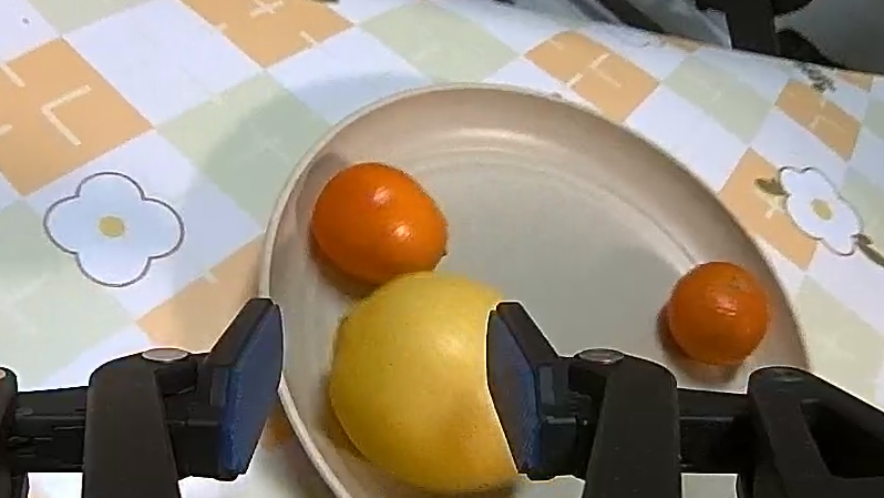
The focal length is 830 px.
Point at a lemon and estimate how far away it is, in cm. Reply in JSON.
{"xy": [405, 378], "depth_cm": 18.8}
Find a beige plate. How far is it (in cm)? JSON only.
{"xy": [577, 217], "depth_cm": 30.1}
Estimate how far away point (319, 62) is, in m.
0.329
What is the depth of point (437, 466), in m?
0.188
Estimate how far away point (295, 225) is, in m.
0.245
